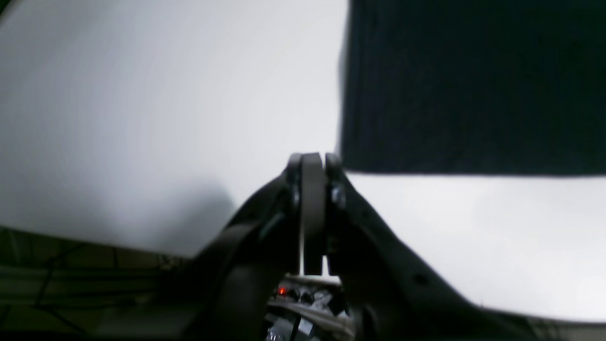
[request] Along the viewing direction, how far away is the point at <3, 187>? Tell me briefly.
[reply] Somewhere near 25.9 centimetres.
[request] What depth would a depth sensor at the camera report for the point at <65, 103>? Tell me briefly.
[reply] Depth: 29.0 centimetres.
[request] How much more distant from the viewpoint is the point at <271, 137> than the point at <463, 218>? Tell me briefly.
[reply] Around 5.9 centimetres, I think.
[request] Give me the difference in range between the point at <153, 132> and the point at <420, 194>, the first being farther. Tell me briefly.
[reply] 7.7 centimetres more distance.
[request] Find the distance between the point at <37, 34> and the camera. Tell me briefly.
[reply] I'd say 31.6 centimetres.
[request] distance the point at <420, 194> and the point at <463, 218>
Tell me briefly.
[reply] My estimate is 3.0 centimetres.
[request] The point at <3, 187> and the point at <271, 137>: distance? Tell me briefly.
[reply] Straight line: 25.0 centimetres.
